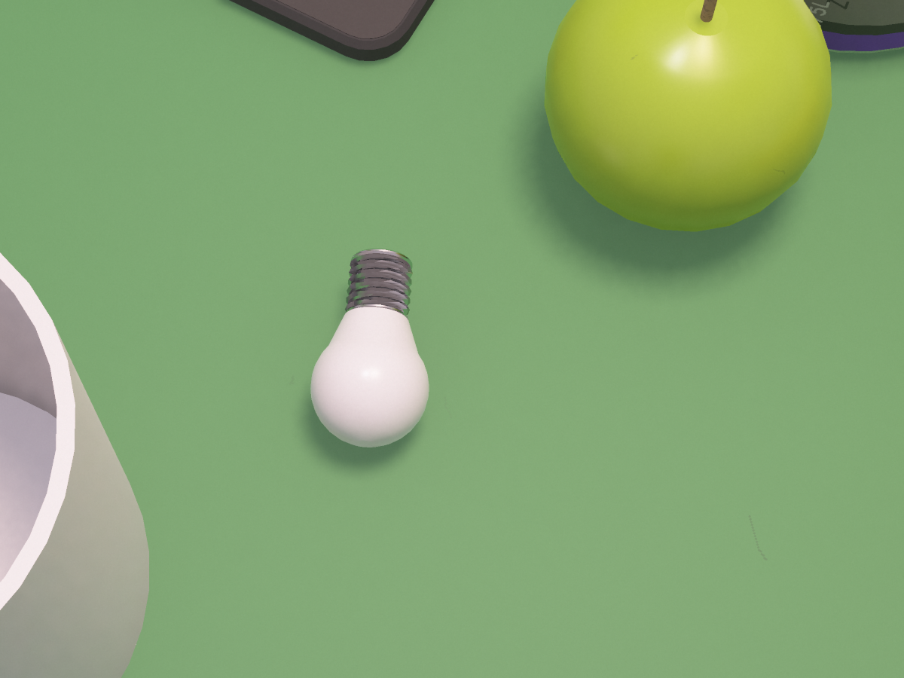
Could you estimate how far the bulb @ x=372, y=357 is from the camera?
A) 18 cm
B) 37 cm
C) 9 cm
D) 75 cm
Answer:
B)
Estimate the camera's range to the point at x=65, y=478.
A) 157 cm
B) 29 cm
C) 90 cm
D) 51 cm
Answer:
B)
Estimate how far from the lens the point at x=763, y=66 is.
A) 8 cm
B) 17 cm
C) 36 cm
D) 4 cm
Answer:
C)
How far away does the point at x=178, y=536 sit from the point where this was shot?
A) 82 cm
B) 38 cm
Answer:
B)
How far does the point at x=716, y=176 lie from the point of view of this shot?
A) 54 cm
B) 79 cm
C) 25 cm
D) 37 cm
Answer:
D)
